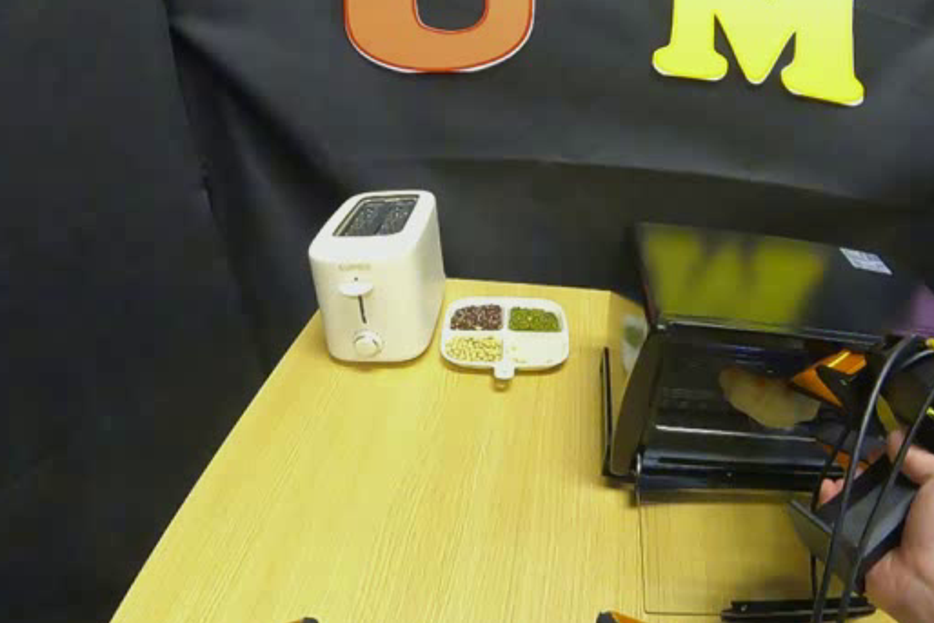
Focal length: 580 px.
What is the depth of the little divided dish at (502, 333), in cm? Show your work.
Real size ≈ 14.4 cm
Edge pixels: (442, 338), (567, 338)
Size in pixels = 567 - 442 = 125 px
Distance = focal length × real size / size in pixels = 580 × 14.4 / 125 = 66.8 cm
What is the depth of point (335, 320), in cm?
60.2
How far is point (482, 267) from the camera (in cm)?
85.4
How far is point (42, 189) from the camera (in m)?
0.484
